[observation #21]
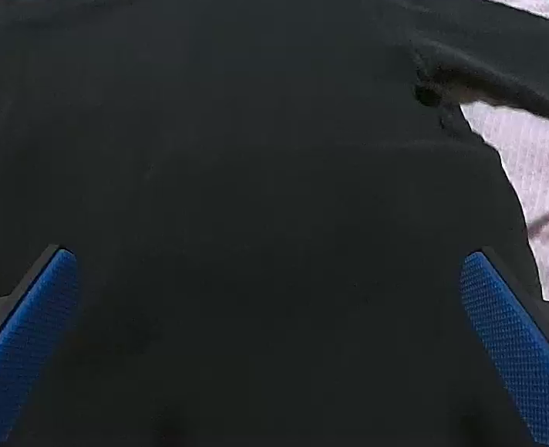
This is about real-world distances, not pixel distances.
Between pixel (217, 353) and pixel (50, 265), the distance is 93 mm.
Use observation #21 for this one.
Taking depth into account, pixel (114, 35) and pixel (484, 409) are 345 mm apart.
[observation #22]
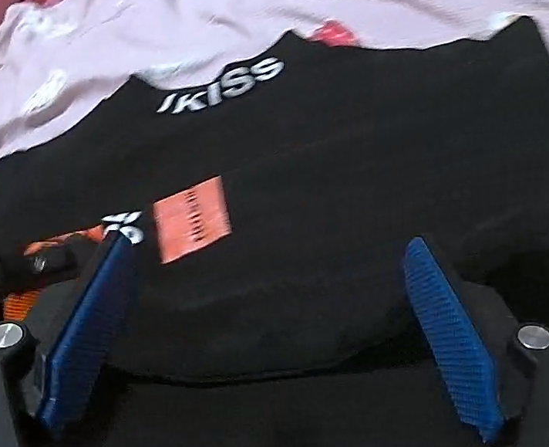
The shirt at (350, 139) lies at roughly 256 mm from the camera.
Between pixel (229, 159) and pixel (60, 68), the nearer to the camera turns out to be pixel (229, 159).
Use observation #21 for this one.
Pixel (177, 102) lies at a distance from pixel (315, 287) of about 151 mm.
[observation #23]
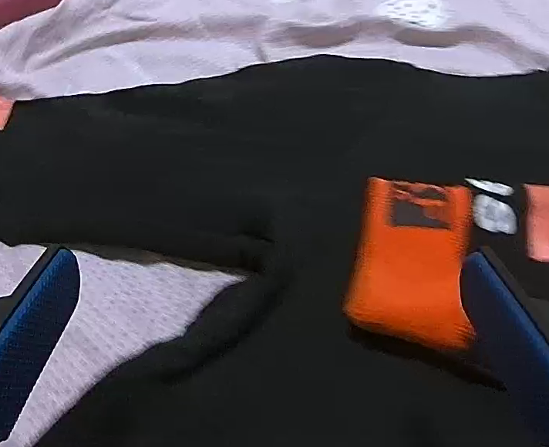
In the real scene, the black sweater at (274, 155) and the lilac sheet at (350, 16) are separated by 155 mm, point to point.
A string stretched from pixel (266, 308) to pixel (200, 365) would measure 38 mm.
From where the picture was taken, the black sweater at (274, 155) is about 251 mm away.
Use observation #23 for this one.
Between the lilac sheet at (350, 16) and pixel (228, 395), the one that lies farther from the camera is the lilac sheet at (350, 16).
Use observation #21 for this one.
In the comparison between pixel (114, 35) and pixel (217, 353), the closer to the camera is pixel (217, 353).
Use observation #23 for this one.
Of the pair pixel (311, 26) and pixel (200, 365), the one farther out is pixel (311, 26).
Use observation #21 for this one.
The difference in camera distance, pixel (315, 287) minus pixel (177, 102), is -83 mm.
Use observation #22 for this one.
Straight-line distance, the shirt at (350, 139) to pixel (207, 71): 169 mm.
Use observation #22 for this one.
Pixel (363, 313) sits 192 mm from the camera.
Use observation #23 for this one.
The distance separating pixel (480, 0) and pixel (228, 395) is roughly 401 mm.
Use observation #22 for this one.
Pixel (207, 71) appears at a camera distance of 370 mm.
